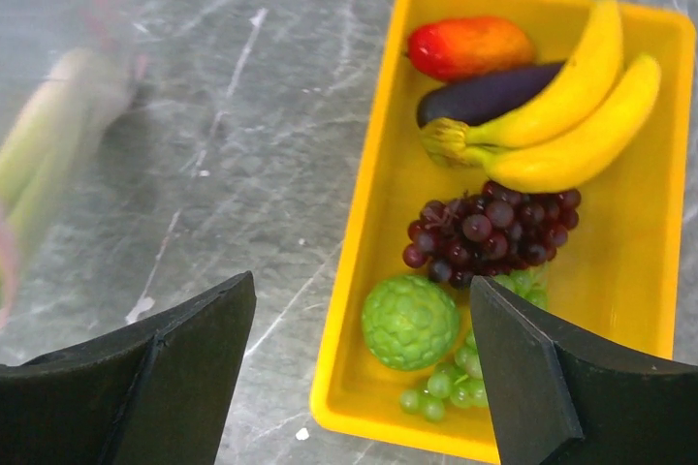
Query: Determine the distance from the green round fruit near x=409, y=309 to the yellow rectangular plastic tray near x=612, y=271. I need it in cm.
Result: About 19.1 centimetres, straight-line.
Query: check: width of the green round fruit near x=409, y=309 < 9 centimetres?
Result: yes
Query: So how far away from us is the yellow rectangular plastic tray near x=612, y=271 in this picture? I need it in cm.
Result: I'd estimate 35.8 centimetres.
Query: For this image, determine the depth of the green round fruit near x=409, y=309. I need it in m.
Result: The camera is 0.294 metres from the green round fruit near x=409, y=309.
